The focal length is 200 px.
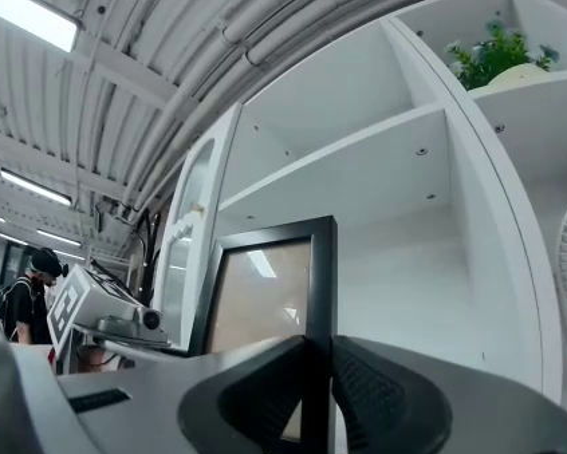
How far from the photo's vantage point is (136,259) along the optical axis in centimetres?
266.1

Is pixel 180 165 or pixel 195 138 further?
pixel 180 165

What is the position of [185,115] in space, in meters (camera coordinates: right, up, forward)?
(-0.800, 0.879, 1.498)

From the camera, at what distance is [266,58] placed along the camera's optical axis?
0.881m

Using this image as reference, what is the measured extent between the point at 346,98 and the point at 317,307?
524 millimetres

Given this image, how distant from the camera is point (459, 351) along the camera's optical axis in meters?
0.222

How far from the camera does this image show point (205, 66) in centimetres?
92.1

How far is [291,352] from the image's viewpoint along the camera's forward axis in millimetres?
96

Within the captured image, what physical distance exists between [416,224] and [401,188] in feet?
0.380

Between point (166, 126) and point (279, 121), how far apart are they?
1196mm

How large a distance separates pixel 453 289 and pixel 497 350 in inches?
6.72

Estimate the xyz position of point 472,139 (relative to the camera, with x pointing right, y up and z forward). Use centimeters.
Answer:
(15.9, 8.1, 12.2)

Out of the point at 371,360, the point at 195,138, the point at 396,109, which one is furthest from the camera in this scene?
the point at 195,138

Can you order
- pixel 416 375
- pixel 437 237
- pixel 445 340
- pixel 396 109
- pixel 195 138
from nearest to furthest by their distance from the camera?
pixel 416 375
pixel 445 340
pixel 437 237
pixel 396 109
pixel 195 138

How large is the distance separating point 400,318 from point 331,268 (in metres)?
0.304

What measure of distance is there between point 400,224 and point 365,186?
5.99 inches

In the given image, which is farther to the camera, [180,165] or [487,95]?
[180,165]

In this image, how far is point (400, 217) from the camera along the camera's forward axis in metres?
0.371

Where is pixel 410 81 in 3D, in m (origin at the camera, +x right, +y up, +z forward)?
(0.222, 0.281, 0.287)

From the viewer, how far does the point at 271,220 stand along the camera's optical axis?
16.45 inches

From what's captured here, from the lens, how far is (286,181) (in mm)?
293

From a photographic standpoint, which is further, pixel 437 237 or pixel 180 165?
pixel 180 165

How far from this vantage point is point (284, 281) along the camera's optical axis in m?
0.132
